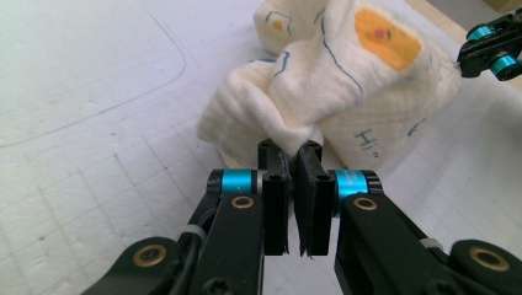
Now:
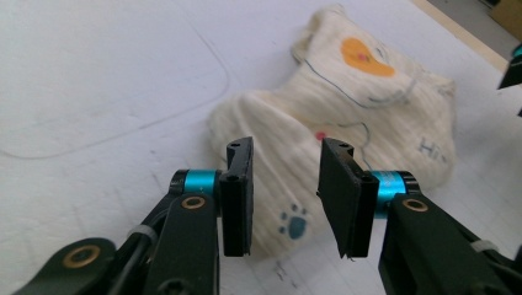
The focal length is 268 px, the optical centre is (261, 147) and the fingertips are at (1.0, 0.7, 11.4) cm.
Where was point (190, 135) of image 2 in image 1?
[148, 117]
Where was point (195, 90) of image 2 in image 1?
[152, 74]
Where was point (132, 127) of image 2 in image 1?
[91, 112]
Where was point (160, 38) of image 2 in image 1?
[115, 25]
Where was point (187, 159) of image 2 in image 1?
[147, 138]
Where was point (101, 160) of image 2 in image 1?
[62, 144]
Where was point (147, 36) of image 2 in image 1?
[101, 23]
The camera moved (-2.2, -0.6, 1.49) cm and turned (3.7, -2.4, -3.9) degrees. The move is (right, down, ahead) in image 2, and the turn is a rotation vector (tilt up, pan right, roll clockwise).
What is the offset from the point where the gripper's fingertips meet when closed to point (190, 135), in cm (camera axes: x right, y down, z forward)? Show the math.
Same point in image 1: (148, 117)
Lens distortion: small
Corrected for the turn = (148, 117) rotated by (-3.7, 2.4, 3.9) degrees = (163, 128)
Disparity in x = 163 − 190 = -27 px
Pixels from centre = 163 − 261 = -98 px
Depth = (focal length × move right − pixels from centre × move ahead) ÷ disparity = (268 × (-2.2) − (-98) × 1.49) ÷ (-27) = (-589.6 − (-146.02)) ÷ (-27) = -443.58 ÷ (-27) = 16.4 cm
Right of the camera = (x − centre x) × depth ÷ focal length = (190 − 261) × 16.4 ÷ 268 = -4.3 cm
Down from the camera = (y − centre y) × depth ÷ focal length = (135 − 147) × 16.4 ÷ 268 = -0.7 cm
From the fingertips = (right, down, depth) − fingertips = (-4.3, -0.7, 16.4) − (1.0, 0.7, 11.4) = (-5.3, -1.4, 5.0) cm
Between the fingers? no
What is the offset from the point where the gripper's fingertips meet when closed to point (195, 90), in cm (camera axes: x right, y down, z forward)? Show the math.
Same point in image 1: (152, 74)
Lens distortion: small
Corrected for the turn = (152, 74) rotated by (-3.7, 2.4, 3.9) degrees = (171, 87)
Disparity in x = 171 − 195 = -24 px
Pixels from centre = 171 − 261 = -90 px
Depth = (focal length × move right − pixels from centre × move ahead) ÷ disparity = (268 × (-2.2) − (-90) × 1.49) ÷ (-24) = (-589.6 − (-134.1)) ÷ (-24) = -455.5 ÷ (-24) = 19.0 cm
Right of the camera = (x − centre x) × depth ÷ focal length = (195 − 261) × 19.0 ÷ 268 = -4.7 cm
Down from the camera = (y − centre y) × depth ÷ focal length = (90 − 147) × 19.0 ÷ 268 = -4.0 cm
From the fingertips = (right, down, depth) − fingertips = (-4.7, -4.0, 19.0) − (1.0, 0.7, 11.4) = (-5.7, -4.7, 7.6) cm
Between the fingers? no
